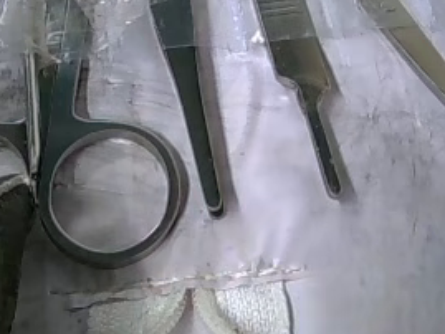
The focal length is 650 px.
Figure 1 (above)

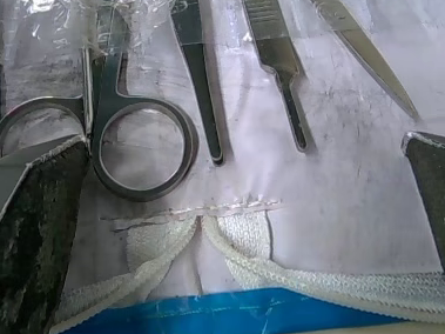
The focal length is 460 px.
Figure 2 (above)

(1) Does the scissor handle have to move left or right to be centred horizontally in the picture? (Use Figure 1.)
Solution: right
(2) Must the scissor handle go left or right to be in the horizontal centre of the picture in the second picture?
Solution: right
